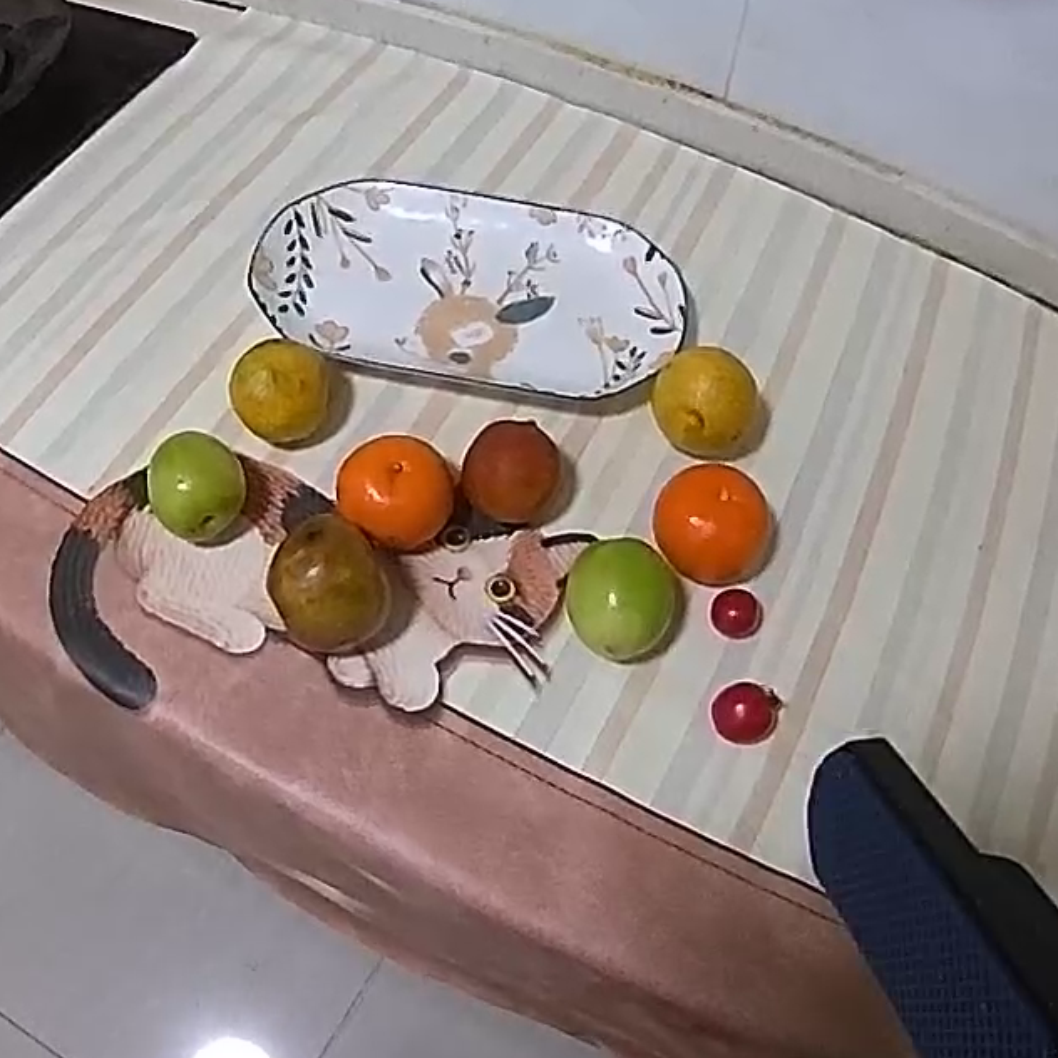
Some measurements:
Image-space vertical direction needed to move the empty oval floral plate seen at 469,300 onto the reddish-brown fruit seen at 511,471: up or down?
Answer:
down
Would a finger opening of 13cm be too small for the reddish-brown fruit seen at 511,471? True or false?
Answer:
false
